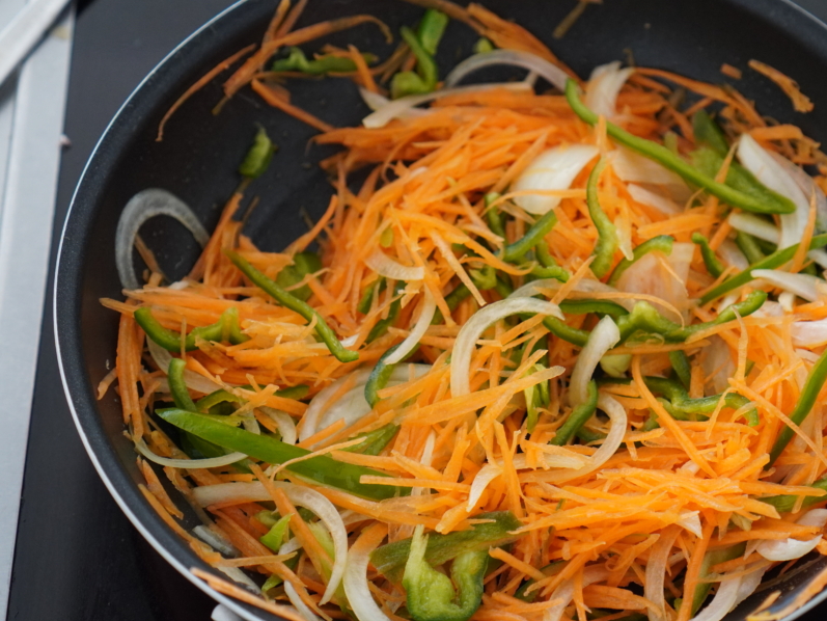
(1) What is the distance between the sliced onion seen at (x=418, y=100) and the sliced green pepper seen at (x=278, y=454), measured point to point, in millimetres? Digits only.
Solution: 134
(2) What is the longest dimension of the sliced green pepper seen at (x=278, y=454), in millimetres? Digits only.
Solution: 69
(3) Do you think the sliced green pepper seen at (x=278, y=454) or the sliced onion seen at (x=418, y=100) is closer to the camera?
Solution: sliced green pepper
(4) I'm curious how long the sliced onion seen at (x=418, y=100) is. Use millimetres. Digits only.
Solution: 56
